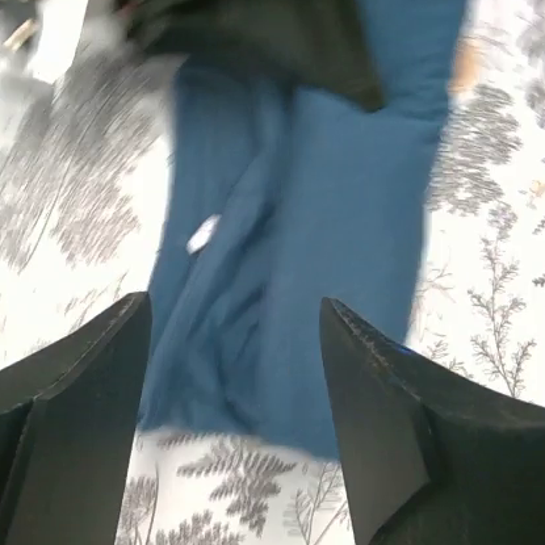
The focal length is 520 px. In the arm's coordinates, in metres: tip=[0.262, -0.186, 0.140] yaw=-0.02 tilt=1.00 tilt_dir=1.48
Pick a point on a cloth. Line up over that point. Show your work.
Cloth: pixel (314, 181)
Where the gripper would land: (210, 306)
Gap right in the image ≈ 0.050 m
Gap up in the image ≈ 0.062 m
Image right, in the arm's axes = (cos(yaw), sin(yaw)) = (cos(-0.02), sin(-0.02)) = (1.000, -0.020)
Image up, in the arm's axes = (-sin(yaw), cos(yaw)) = (0.020, 1.000)
Move = gap right × image right + gap up × image up = 0.050 × (1.000, -0.020) + 0.062 × (0.020, 1.000) = (0.051, 0.061) m
Target = tip + move = (0.262, -0.186) + (0.051, 0.061) = (0.313, -0.125) m
Distance to move = √(0.051² + 0.061²) = 0.080 m
Already lined up (within 0.02 m)? 0.080 ≥ 0.02, so no
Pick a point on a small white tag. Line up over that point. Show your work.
Small white tag: pixel (200, 239)
Where the gripper would land: (210, 306)
Gap right in the image ≈ -0.006 m
Gap up in the image ≈ 0.035 m
Image right, in the arm's axes = (cos(yaw), sin(yaw)) = (cos(-0.02), sin(-0.02)) = (1.000, -0.020)
Image up, in the arm's axes = (-sin(yaw), cos(yaw)) = (0.020, 1.000)
Move = gap right × image right + gap up × image up = -0.006 × (1.000, -0.020) + 0.035 × (0.020, 1.000) = (-0.005, 0.035) m
Target = tip + move = (0.262, -0.186) + (-0.005, 0.035) = (0.257, -0.151) m
Distance to move = √((-0.005)² + 0.035²) = 0.035 m
Already lined up (within 0.02 m)? 0.035 ≥ 0.02, so no
